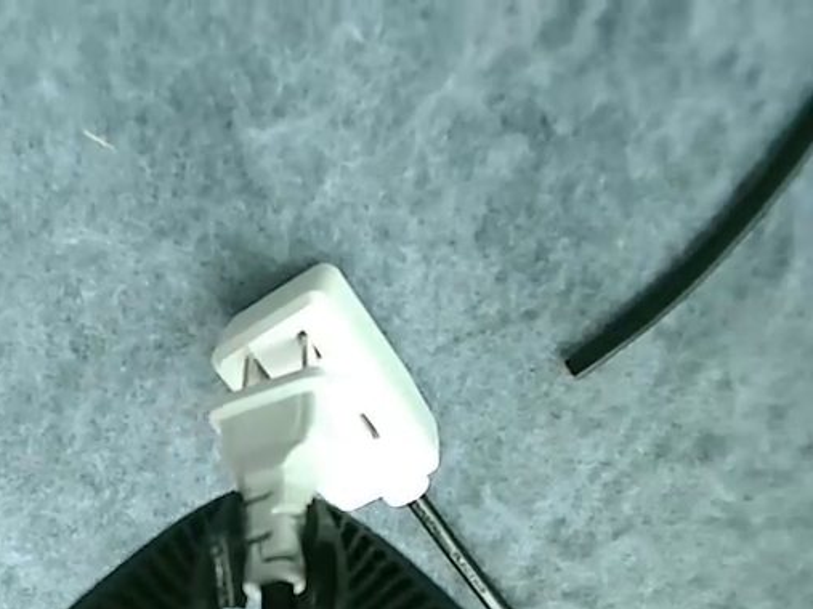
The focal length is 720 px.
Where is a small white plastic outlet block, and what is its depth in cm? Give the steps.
Pixel: (376, 431)
Opposite edges: (263, 298), (402, 503)
Apparent size = sqrt((402 - 263)^2 + (503 - 298)^2) = 248 px
True size: about 5.5 cm
Depth = focal length * true size / apparent size = 720 * 5.5 / 248 = 16.0 cm
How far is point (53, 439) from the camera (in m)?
0.185
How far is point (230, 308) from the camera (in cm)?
16.3
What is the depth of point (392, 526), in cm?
18.3
